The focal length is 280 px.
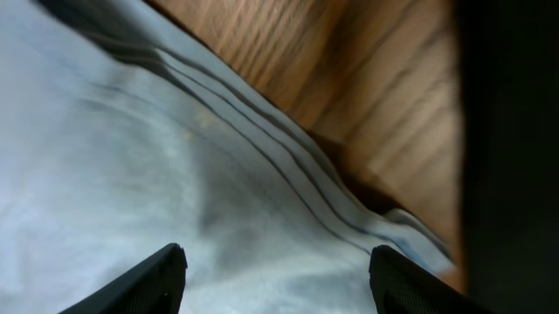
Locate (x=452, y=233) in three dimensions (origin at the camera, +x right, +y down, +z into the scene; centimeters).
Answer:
(7.2, 3.2, 11.6)

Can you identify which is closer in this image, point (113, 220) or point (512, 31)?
point (512, 31)

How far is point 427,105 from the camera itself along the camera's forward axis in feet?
0.289

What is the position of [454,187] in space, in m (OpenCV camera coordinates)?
(0.065, 0.012, 0.103)

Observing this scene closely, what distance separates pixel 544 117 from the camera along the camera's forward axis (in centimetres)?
8.3

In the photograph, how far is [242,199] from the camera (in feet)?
0.385

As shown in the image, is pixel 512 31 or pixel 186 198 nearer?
pixel 512 31

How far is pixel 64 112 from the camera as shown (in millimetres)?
106

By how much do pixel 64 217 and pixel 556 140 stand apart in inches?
8.02

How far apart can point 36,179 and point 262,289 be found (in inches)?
4.64

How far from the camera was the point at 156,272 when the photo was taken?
74 millimetres

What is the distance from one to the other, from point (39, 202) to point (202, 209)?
8.5 centimetres

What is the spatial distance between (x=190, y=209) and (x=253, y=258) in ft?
0.122

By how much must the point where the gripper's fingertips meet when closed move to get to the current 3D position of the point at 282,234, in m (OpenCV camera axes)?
(0.003, -0.001, 0.027)

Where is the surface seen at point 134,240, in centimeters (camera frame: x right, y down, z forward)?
(-7.2, 4.3, 14.3)

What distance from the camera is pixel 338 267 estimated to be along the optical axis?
0.417 feet

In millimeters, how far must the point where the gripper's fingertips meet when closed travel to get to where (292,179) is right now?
30

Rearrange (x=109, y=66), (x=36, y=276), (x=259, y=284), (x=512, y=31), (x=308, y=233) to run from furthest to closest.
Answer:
(x=36, y=276) → (x=259, y=284) → (x=308, y=233) → (x=109, y=66) → (x=512, y=31)

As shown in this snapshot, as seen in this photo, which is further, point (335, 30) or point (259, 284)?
point (259, 284)

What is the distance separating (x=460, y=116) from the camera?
0.088 m

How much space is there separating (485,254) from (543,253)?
0.020 meters

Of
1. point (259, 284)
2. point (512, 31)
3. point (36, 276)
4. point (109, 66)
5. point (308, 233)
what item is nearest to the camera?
point (512, 31)

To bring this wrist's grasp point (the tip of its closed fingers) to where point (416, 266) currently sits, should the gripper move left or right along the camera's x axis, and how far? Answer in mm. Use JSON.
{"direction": "right", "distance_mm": 37}

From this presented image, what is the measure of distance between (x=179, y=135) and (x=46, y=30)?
0.052 metres

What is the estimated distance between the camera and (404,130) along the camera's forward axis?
9.4cm

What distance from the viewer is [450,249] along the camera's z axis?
0.395ft

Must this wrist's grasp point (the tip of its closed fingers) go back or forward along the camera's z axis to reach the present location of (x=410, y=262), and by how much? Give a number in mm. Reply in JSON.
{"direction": "back", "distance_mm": 18}
